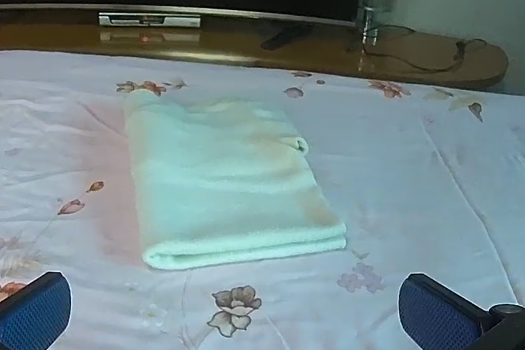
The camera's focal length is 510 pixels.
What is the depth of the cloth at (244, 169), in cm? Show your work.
True span ~ 17.9 cm
Opposite edges: (133, 183), (308, 161)
Apparent span = sqrt((308 - 133)**2 + (183 - 161)**2) = 176 px
Depth = focal length * true span / apparent span = 510 * 17.9 / 176 = 51.9 cm
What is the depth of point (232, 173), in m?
0.497
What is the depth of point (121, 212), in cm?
48.2
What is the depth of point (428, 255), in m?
0.451
